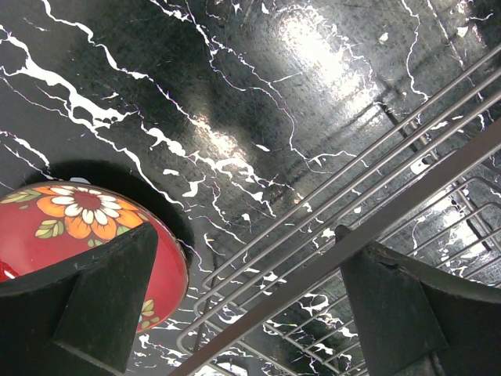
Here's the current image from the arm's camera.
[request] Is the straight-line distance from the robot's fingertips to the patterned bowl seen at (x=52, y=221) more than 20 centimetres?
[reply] no
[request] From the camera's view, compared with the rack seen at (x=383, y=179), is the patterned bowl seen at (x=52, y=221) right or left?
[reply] left
